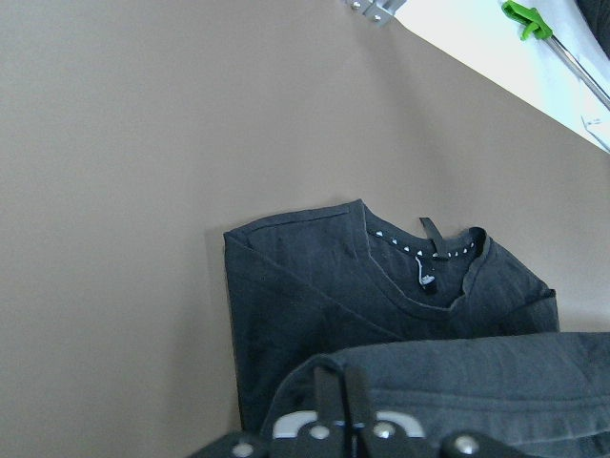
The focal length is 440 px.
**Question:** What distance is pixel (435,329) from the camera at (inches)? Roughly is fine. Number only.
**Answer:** 18

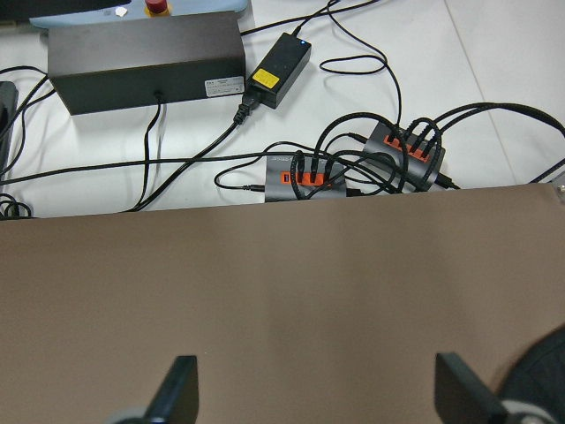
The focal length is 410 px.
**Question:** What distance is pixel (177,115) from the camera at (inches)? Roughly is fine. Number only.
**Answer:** 20

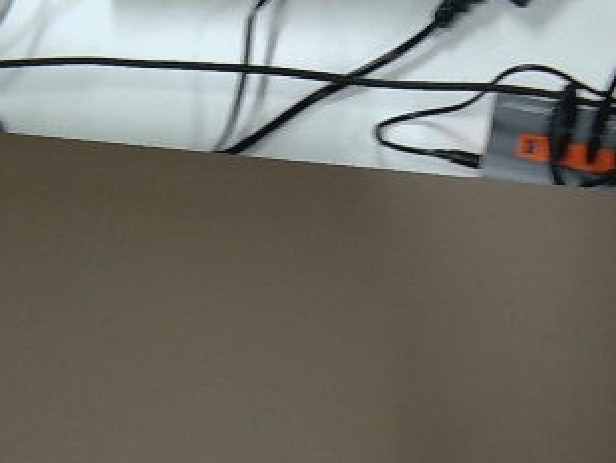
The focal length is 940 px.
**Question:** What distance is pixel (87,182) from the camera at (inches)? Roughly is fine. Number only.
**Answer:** 17

